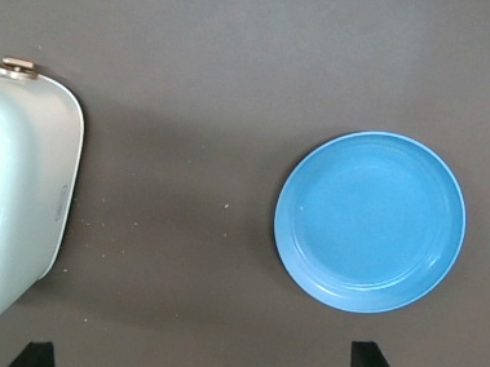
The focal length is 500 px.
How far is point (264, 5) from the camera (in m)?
0.508
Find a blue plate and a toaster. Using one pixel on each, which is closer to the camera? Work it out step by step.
Blue plate: at (370, 221), depth ≈ 54.5 cm
Toaster: at (13, 182), depth ≈ 39.2 cm
Compare the depths: 39.2 < 54.5
Closer to the camera: toaster
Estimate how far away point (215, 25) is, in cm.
51.3
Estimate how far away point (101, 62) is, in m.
0.523
